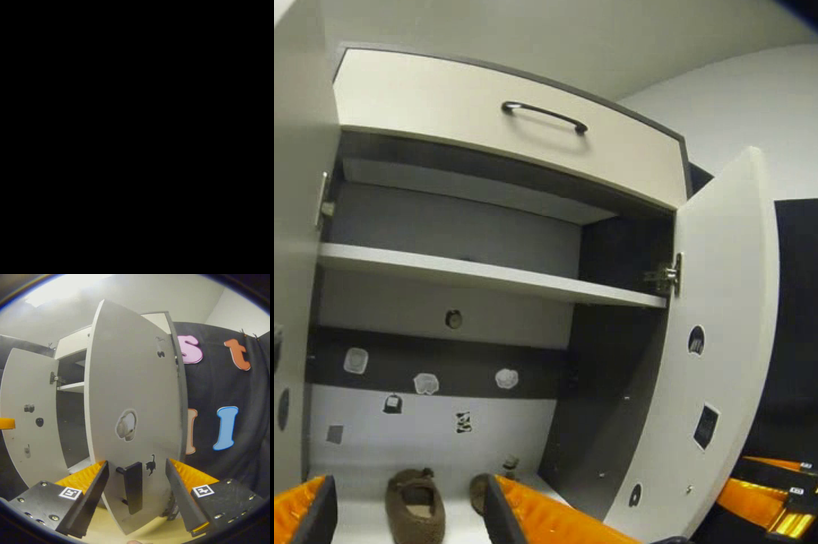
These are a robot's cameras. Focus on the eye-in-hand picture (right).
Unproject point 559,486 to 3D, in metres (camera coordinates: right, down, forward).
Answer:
(0.063, 0.462, 0.602)

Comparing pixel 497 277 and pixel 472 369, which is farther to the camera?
pixel 472 369

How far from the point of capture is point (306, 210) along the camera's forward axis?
0.733ft

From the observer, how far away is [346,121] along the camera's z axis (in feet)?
1.04

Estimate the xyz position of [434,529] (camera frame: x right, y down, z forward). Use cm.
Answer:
(-11.3, 38.0, 34.4)

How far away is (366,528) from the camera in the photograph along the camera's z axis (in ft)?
1.15

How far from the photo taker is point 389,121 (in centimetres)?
33.8

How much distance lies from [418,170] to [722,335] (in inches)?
18.50

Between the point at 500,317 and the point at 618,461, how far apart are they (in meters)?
0.36

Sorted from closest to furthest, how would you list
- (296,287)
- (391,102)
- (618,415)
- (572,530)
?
(572,530) → (296,287) → (391,102) → (618,415)

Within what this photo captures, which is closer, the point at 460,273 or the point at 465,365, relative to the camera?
the point at 460,273

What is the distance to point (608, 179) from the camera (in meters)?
0.46

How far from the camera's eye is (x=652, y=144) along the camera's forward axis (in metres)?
0.52

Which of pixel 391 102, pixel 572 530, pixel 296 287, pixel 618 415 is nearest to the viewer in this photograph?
pixel 572 530

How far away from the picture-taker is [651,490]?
0.42 meters

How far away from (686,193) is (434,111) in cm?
39.0

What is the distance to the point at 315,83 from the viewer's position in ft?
0.58

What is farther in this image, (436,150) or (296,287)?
(436,150)

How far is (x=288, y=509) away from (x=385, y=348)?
1.696 feet

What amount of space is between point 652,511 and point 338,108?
0.70 m

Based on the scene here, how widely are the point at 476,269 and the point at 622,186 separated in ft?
0.81

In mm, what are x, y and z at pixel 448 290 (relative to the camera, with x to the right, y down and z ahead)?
(-169, 38, 613)

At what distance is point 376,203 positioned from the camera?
557 millimetres
